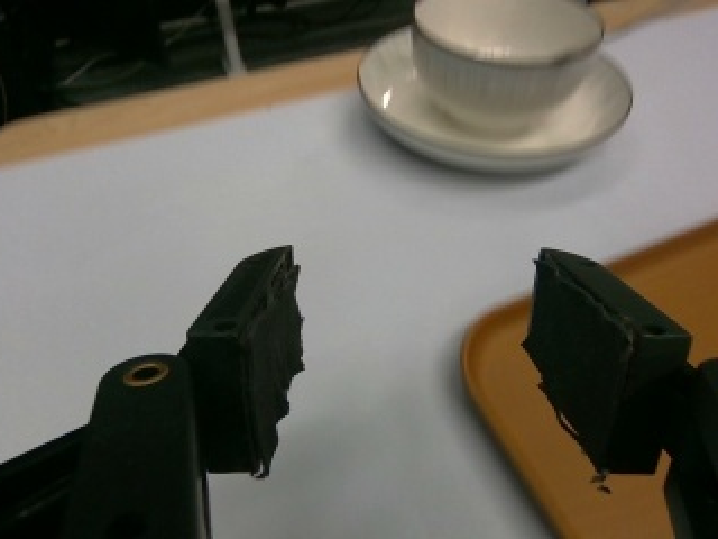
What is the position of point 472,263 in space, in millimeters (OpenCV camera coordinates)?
(61, -3, 259)

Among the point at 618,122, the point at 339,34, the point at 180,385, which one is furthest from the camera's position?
the point at 339,34

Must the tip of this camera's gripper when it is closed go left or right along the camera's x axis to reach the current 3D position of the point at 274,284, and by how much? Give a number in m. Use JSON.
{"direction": "left", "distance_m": 0.028}

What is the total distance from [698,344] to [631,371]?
0.614 feet

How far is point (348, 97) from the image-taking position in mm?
375

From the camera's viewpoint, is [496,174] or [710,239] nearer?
[710,239]

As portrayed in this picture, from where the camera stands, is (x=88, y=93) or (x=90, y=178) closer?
(x=90, y=178)

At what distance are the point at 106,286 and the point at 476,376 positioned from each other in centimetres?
19.1

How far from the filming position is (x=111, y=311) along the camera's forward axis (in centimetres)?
24.3

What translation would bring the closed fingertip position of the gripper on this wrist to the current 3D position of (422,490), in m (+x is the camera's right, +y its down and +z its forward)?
(0.012, 0.076, 0.070)

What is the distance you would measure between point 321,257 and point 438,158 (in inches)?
3.74

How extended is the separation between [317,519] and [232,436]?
120 millimetres

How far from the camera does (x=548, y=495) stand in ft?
0.56

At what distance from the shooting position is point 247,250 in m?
0.27

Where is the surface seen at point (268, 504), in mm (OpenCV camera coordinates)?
(-34, 87, 182)

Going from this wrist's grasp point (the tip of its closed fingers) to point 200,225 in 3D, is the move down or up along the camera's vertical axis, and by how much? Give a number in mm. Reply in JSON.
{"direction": "up", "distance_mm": 33}

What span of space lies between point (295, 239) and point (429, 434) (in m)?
0.13

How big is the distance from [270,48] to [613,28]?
5.221 ft

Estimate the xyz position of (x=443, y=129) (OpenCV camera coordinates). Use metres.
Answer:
(0.055, -0.092, 0.319)

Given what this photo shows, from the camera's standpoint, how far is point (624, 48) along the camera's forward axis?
42.4 cm

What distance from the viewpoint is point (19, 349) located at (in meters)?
0.23

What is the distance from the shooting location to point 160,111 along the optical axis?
1.319 ft

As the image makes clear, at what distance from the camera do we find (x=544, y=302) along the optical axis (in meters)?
0.10

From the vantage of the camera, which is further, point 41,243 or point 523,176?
point 523,176

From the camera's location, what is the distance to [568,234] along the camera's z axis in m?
0.27

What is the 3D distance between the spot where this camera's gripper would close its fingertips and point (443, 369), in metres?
0.11

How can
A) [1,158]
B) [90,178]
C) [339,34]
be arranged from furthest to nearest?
[339,34] → [1,158] → [90,178]
